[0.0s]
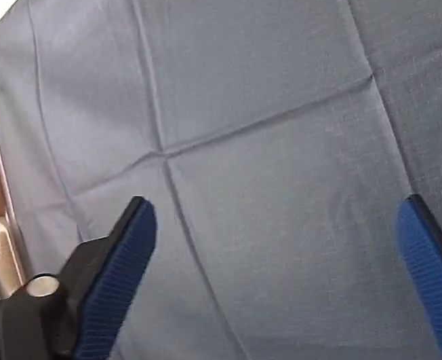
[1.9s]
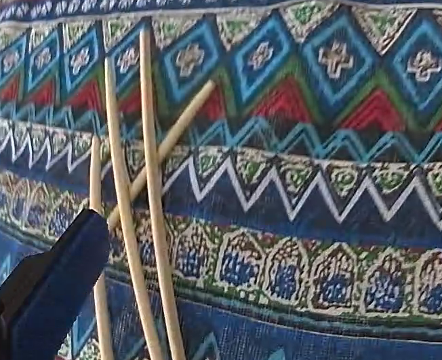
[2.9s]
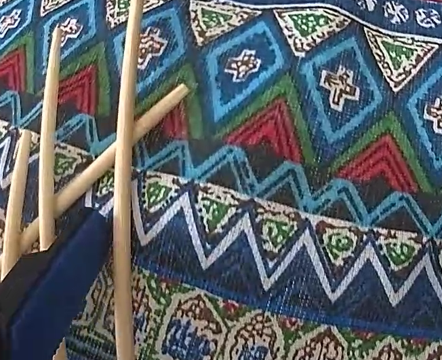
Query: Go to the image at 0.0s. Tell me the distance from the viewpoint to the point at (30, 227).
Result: ~59.9cm
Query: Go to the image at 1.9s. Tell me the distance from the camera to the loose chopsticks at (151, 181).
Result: ~17.6cm
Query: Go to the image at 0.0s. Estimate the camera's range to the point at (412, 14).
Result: ~24.9cm
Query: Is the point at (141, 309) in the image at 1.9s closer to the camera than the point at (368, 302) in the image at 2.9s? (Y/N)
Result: N
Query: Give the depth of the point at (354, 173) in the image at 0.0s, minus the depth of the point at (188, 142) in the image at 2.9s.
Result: 16.2cm
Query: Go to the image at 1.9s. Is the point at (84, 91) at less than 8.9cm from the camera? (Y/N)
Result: N
